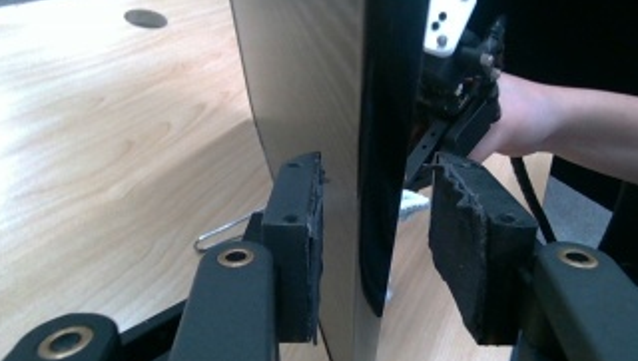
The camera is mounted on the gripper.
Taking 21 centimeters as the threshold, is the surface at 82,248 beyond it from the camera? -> yes
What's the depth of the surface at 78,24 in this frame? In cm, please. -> approximately 48.7 centimeters
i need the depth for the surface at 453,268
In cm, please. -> approximately 9.2 centimeters
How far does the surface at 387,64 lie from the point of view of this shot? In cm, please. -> approximately 7.7 centimeters
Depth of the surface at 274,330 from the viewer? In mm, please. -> approximately 61 millimeters
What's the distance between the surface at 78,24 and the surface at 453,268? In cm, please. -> approximately 53.0 centimeters
